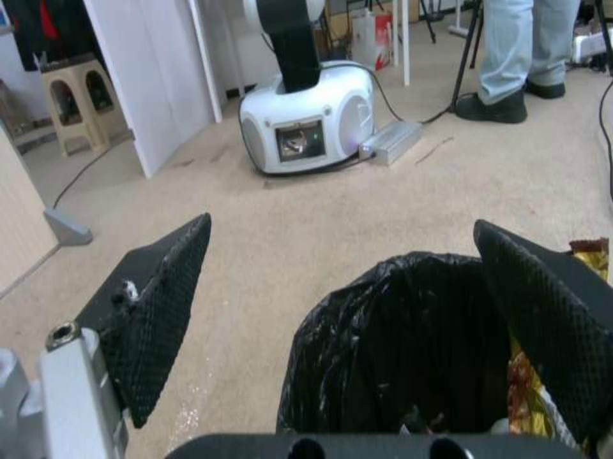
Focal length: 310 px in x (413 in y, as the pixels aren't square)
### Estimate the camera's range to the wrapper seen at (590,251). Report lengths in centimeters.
~20.2 centimeters

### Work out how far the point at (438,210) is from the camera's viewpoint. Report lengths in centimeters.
~84.3 centimeters

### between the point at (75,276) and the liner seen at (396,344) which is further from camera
The point at (75,276)

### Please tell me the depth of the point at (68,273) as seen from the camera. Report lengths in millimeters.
~1029 millimeters

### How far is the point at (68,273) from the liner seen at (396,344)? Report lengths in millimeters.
~1155 millimeters

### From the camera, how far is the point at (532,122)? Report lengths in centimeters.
~110.5 centimeters

